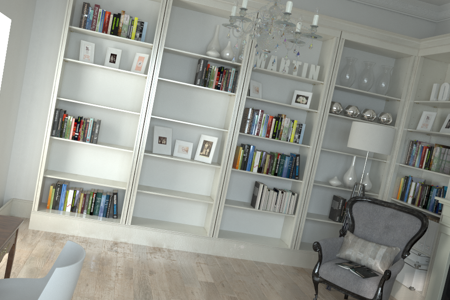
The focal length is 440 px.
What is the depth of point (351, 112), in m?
5.022
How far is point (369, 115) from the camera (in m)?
5.059
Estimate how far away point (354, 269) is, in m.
3.893
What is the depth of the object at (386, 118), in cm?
516.6
